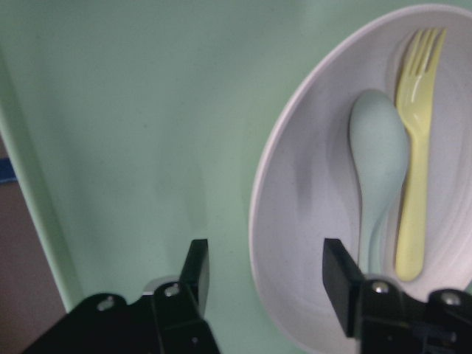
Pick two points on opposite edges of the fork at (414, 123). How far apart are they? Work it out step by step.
Physical span ≈ 15.7 cm
Edges: (400, 278), (424, 30)
Span in pixels = √((424 − 400)² + (278 − 30)²) = 249 px
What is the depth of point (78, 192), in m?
0.148
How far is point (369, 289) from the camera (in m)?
0.108
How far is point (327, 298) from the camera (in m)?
0.217
